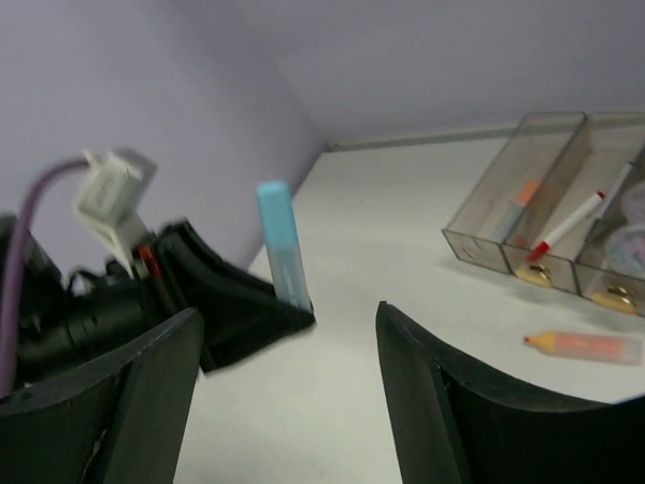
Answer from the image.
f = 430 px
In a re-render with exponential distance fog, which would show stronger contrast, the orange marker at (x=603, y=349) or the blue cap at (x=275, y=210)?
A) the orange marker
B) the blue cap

B

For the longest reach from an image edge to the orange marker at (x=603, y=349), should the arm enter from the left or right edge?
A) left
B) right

A

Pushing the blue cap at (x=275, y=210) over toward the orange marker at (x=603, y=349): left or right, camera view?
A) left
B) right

B

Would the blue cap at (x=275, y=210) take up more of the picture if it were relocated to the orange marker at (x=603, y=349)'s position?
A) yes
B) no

B

